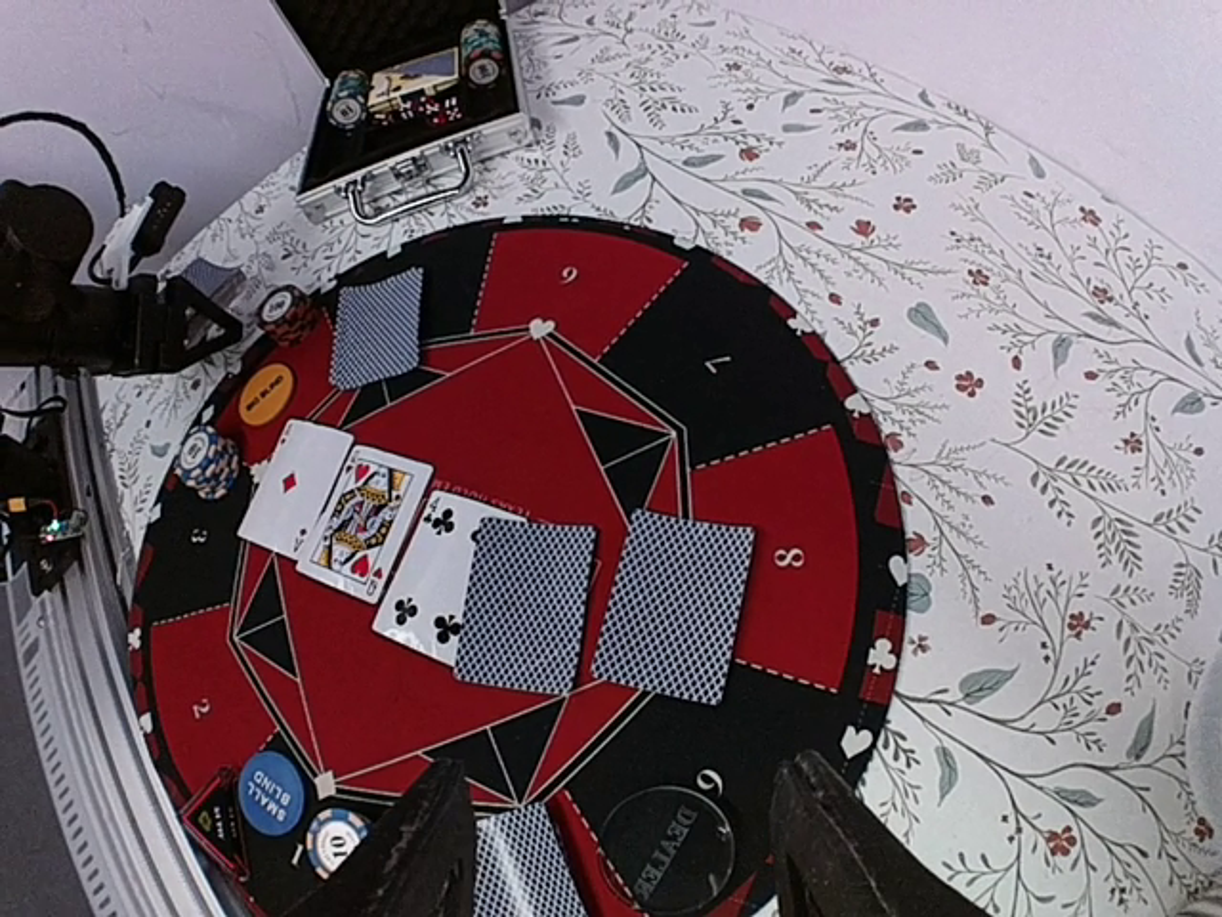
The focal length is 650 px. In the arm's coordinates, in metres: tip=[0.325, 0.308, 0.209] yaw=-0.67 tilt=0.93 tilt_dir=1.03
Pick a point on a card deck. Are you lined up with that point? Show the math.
Card deck: pixel (358, 535)
Where the gripper would land if lowered straight down: (703, 771)
Offset right in the picture ~ -0.183 m
Offset up in the picture ~ 0.125 m
Picture right, in the arm's axes = (cos(yaw), sin(yaw)) = (cos(-0.67), sin(-0.67)) = (0.784, -0.621)
Picture up, in the arm's axes = (-sin(yaw), cos(yaw)) = (0.621, 0.784)
Move = offset right * picture right + offset up * picture up = -0.183 * (0.784, -0.621) + 0.125 * (0.621, 0.784) = (-0.066, 0.212) m
Goal = tip + move = (0.325, 0.308) + (-0.066, 0.212) = (0.259, 0.520) m
Length of the move = sqrt((-0.066)**2 + 0.212**2) = 0.222 m
Lined up (within 0.02 m)? 0.222 >= 0.02, so no
